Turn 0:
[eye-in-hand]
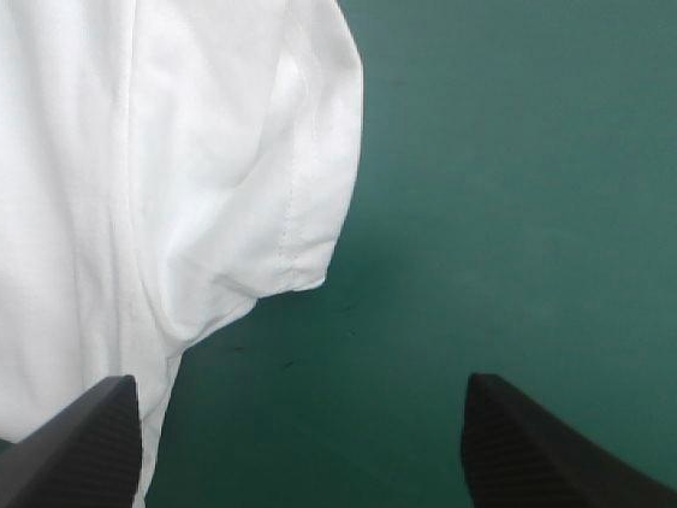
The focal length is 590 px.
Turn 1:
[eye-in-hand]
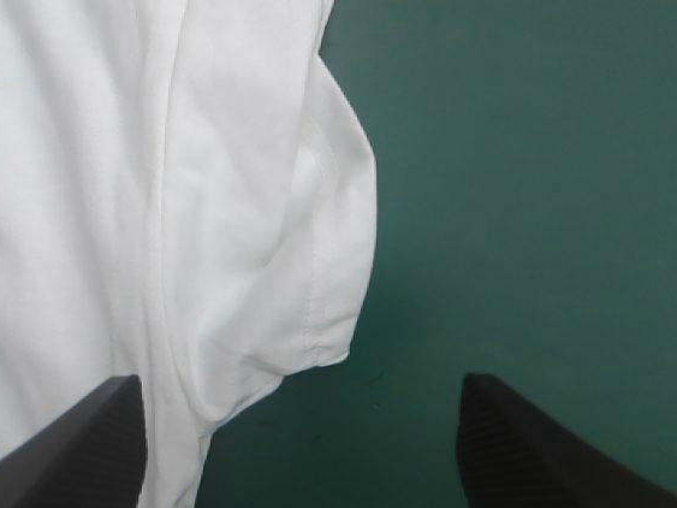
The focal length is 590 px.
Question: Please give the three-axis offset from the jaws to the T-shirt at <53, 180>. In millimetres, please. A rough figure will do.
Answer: Left 88 mm; up 24 mm; forward 110 mm

